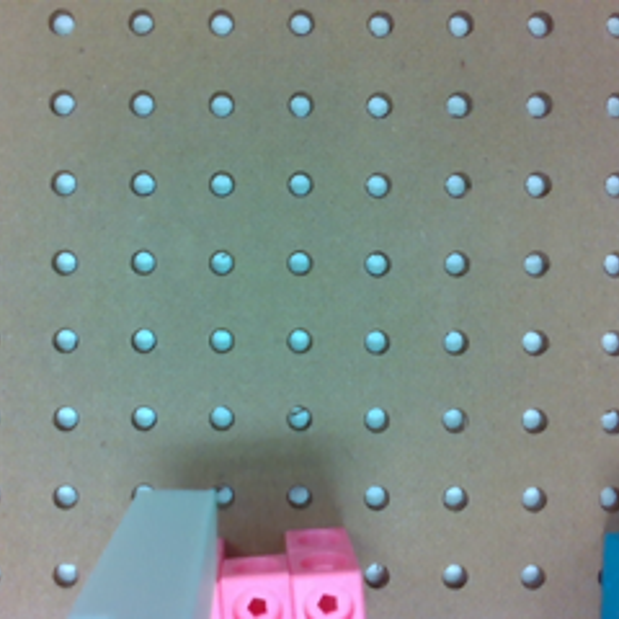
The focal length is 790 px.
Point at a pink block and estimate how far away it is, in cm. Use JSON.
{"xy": [326, 571], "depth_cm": 22.0}
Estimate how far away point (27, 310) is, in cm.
25.4
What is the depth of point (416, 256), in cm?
25.4
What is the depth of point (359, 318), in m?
0.26
